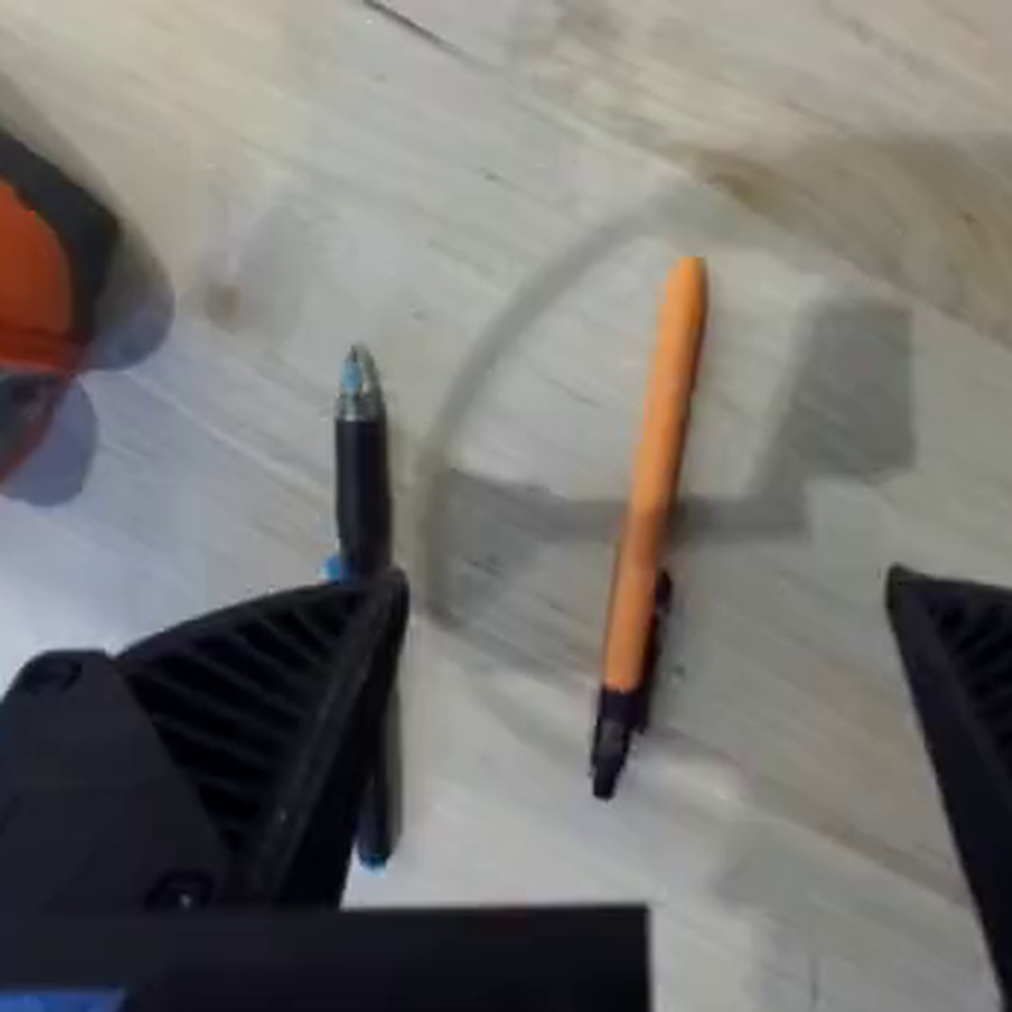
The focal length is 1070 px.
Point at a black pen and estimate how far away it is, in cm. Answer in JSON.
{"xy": [364, 469], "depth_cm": 27.6}
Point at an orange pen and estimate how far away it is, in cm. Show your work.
Position in the image: (642, 586)
Edges: (613, 793), (684, 259)
Apparent size = √((684 - 613)² + (793 - 259)²) = 539 px
True size ≈ 14.3 cm
Distance from the camera = focal length × true size / apparent size = 1070 × 14.3 / 539 = 28.4 cm
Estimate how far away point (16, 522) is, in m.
0.299
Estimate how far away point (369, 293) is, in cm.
27.4
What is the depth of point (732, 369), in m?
0.270
